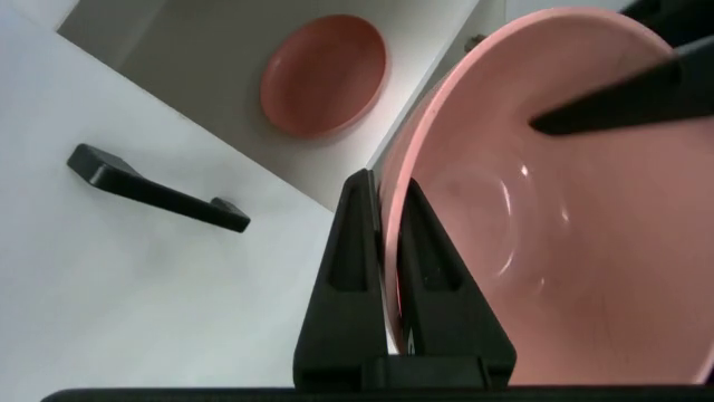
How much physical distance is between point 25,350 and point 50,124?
0.119 meters

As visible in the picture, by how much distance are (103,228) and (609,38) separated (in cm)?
23.9

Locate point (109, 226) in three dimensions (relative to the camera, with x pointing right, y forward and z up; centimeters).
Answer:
(-13.0, 19.1, -0.9)

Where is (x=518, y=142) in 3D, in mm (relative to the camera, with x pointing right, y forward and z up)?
(77, 176, 32)

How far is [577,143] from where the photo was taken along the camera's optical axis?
17.1cm

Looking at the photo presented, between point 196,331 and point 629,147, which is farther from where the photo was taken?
point 196,331

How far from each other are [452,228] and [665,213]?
0.092 metres

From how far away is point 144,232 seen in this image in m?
0.209

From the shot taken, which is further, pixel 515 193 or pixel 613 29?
pixel 515 193

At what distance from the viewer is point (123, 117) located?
0.174 meters

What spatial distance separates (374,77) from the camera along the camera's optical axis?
44.1 centimetres

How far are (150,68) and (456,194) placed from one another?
589 mm

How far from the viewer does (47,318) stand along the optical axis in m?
0.187

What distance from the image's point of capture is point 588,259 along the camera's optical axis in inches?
7.07

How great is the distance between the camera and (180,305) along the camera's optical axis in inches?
10.08

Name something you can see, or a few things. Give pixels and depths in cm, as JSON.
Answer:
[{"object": "pink bowl", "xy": [558, 223], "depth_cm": 18.5}, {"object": "black handle", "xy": [156, 191], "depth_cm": 18.2}]

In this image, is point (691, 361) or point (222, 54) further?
point (222, 54)

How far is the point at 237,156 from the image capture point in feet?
0.783
